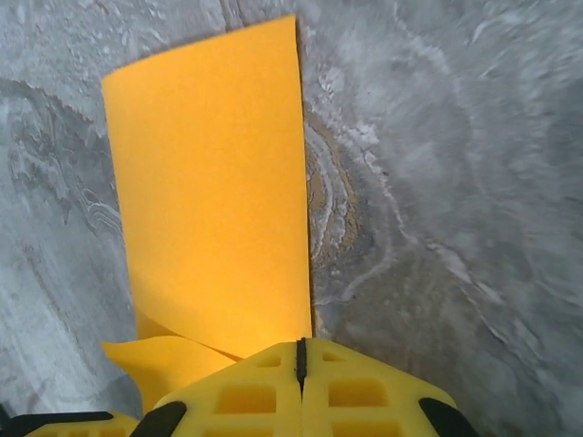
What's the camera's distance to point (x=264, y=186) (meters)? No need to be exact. Close to 0.10 meters.
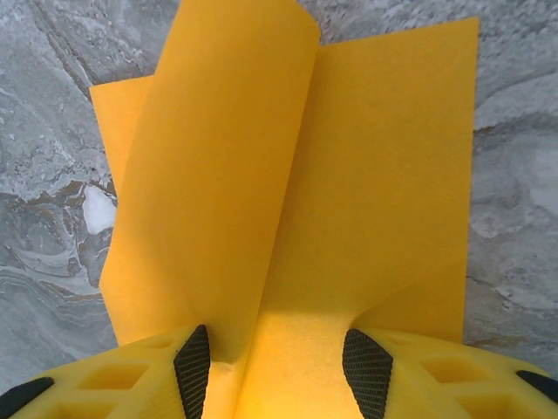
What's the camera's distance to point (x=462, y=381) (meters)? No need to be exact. Close to 0.07 meters.
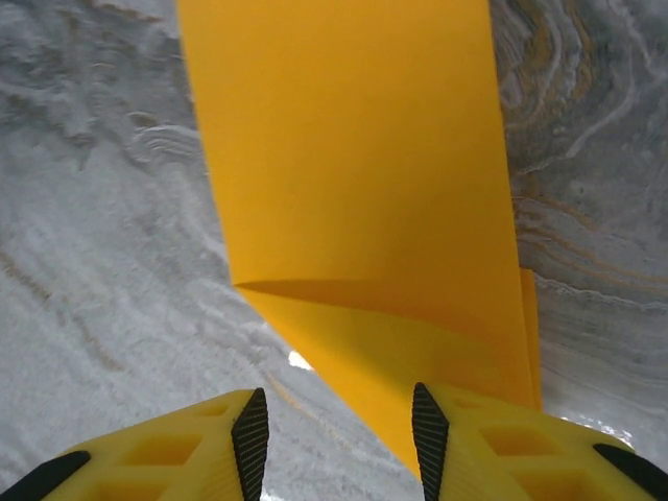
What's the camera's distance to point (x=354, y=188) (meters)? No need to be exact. Close to 0.12 meters.
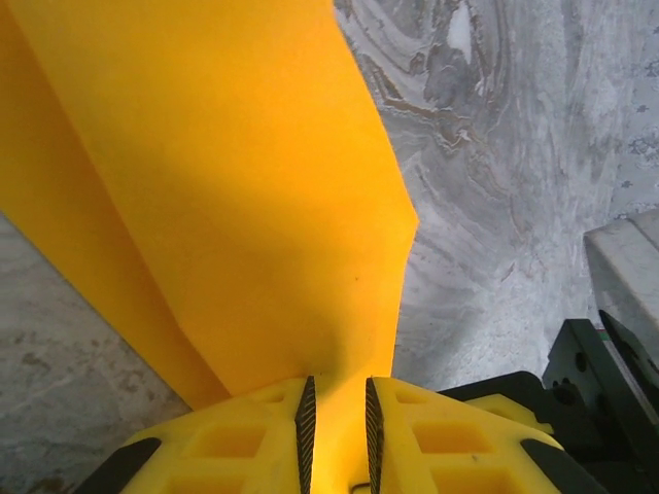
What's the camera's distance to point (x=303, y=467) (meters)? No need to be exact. Close to 0.07 meters.
